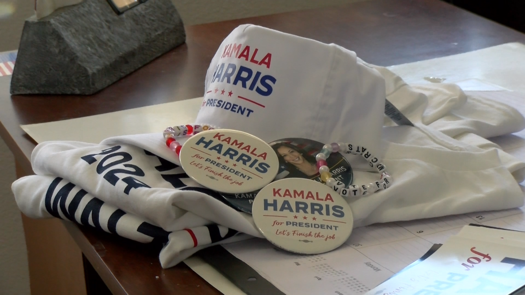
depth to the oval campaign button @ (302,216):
62 cm
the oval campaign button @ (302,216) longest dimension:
8 cm
